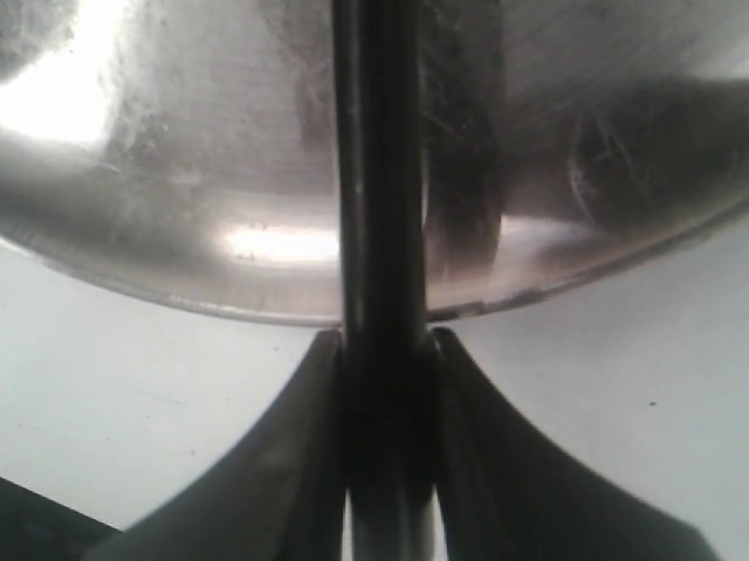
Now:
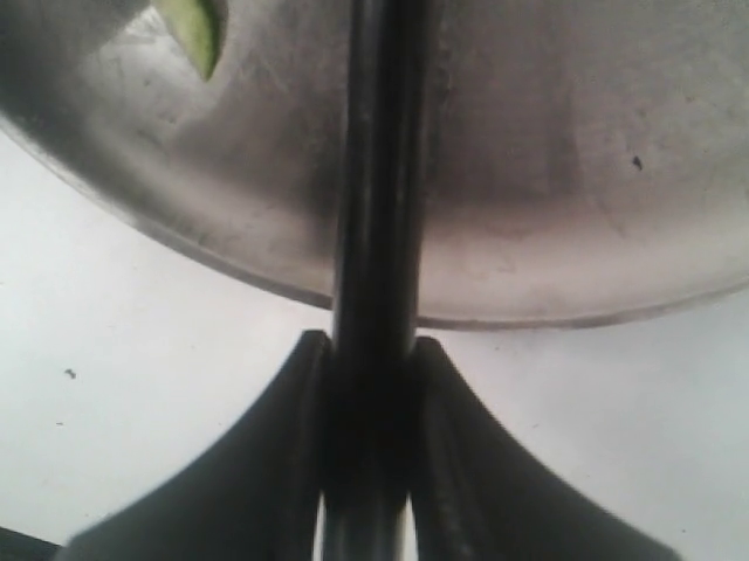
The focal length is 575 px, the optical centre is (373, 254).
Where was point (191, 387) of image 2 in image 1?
out of view
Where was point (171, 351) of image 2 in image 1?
out of view
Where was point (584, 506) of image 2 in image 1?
on the gripper
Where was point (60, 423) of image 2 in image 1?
out of view
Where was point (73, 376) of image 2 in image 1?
out of view
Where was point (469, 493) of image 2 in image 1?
on the gripper
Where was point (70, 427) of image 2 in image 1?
out of view
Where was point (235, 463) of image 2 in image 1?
on the gripper
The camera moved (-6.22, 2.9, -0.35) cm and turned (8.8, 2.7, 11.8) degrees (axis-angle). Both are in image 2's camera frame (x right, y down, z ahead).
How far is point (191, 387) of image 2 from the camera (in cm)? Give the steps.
Same point in image 1: out of view, so can't triangulate
Estimated depth ≈ 16.3 cm
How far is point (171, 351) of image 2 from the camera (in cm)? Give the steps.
Same point in image 1: out of view, so can't triangulate
Estimated depth ≈ 15.9 cm
